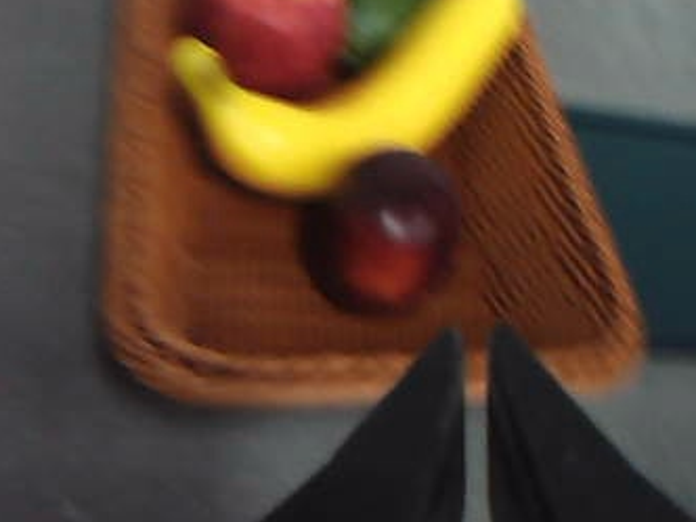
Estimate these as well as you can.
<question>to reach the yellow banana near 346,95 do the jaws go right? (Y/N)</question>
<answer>N</answer>
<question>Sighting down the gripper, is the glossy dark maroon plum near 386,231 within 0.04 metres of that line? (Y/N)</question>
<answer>N</answer>
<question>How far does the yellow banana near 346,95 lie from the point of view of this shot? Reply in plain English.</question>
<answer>The z-distance from the camera to the yellow banana near 346,95 is 0.417 metres.</answer>
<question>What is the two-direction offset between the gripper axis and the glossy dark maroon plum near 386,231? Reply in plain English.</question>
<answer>To line the gripper up with the glossy dark maroon plum near 386,231 in its own frame, it should move 0.034 metres left and 0.089 metres down.</answer>
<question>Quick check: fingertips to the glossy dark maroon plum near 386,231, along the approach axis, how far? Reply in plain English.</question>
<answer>The forward distance from the fingertips along the tool axis to the glossy dark maroon plum near 386,231 is 0.211 metres.</answer>
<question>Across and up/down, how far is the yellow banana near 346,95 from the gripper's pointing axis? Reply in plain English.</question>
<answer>The alignment correction needed for the yellow banana near 346,95 in the gripper frame is 0.058 metres left and 0.062 metres down.</answer>
